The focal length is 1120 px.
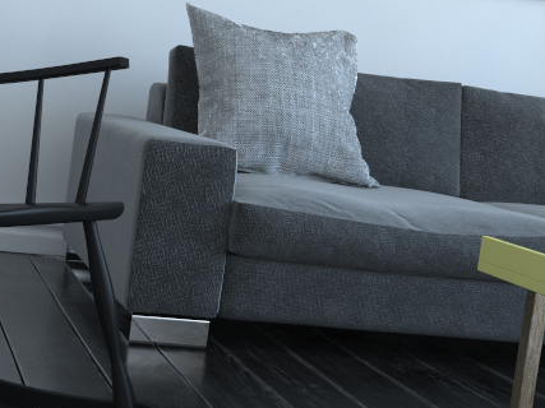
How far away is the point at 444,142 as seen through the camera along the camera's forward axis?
358cm

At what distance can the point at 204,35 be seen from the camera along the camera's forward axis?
3165 mm

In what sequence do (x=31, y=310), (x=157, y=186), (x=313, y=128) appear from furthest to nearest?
(x=313, y=128) > (x=31, y=310) > (x=157, y=186)

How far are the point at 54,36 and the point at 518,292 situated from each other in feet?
5.40

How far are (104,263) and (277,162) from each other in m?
1.27

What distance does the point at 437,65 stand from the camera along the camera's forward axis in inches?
157

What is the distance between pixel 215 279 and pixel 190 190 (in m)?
0.22

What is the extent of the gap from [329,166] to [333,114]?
146mm

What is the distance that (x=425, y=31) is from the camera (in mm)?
3956

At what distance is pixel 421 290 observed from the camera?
2779 millimetres

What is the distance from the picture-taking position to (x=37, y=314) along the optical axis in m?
2.74

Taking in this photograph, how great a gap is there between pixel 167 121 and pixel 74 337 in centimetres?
93

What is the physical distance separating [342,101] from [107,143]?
702mm

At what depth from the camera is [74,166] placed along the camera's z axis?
133 inches

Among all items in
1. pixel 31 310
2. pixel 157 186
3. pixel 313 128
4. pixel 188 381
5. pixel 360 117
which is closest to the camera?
pixel 188 381

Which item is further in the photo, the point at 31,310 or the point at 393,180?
the point at 393,180

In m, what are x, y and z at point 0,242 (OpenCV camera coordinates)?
(-0.87, 0.13, 3.55)

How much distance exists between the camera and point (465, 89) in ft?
12.0

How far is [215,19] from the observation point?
3.18 meters

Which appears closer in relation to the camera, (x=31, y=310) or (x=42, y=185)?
(x=31, y=310)

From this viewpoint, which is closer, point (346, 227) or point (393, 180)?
point (346, 227)

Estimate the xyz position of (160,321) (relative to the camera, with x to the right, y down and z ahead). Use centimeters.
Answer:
(-26, 27, 259)

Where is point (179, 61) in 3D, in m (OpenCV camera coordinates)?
(-0.28, -0.42, 3.32)
